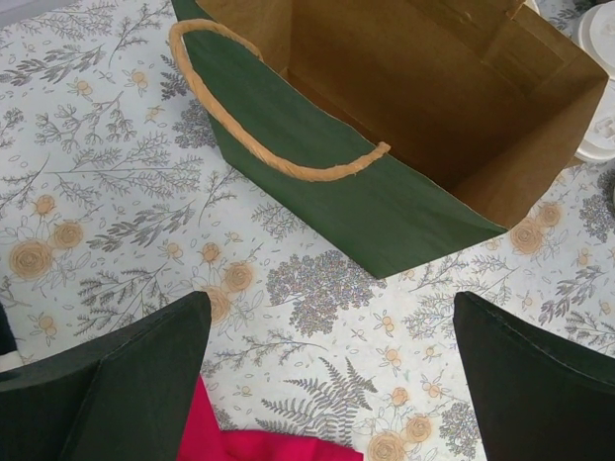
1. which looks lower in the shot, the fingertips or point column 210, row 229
the fingertips
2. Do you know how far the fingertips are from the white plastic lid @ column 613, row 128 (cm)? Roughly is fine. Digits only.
41
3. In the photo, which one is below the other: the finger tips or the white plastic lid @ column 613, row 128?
the finger tips
